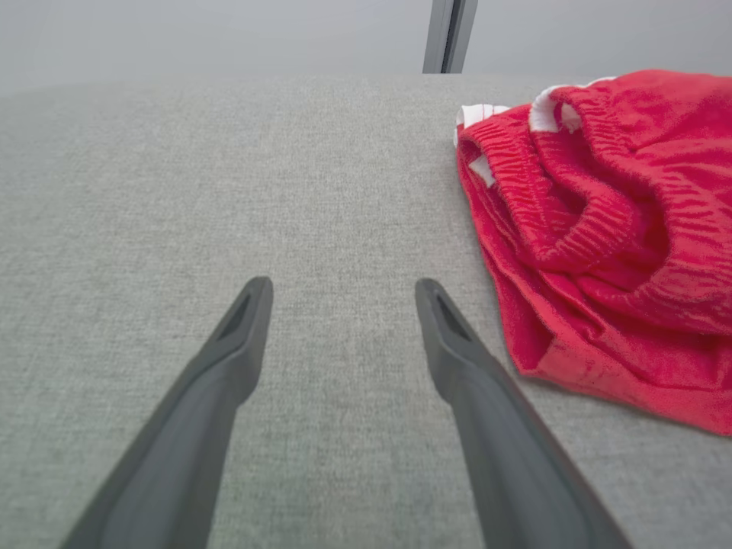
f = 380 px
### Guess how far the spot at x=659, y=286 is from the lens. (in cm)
10.5 cm.

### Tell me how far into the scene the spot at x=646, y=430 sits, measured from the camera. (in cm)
11.8 cm.

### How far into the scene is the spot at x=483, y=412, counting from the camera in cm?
6.8 cm.

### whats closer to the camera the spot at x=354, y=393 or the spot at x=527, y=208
The spot at x=354, y=393.

